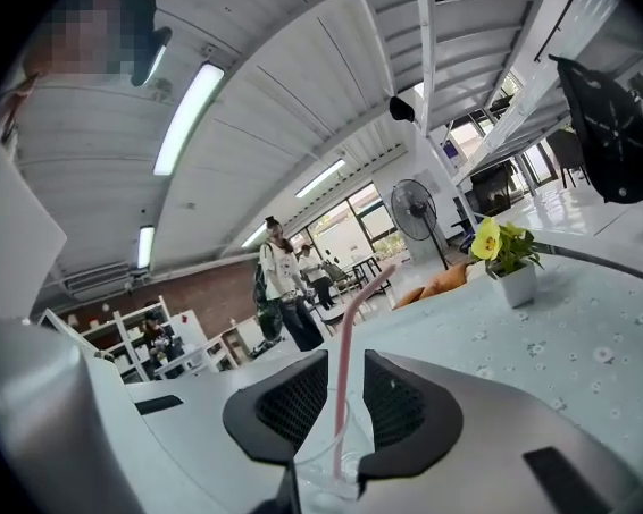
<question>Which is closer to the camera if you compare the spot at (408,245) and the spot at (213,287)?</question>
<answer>spot at (408,245)</answer>
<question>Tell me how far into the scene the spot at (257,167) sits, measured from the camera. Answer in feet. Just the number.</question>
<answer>8.9</answer>
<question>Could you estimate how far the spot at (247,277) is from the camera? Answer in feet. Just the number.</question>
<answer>18.0</answer>
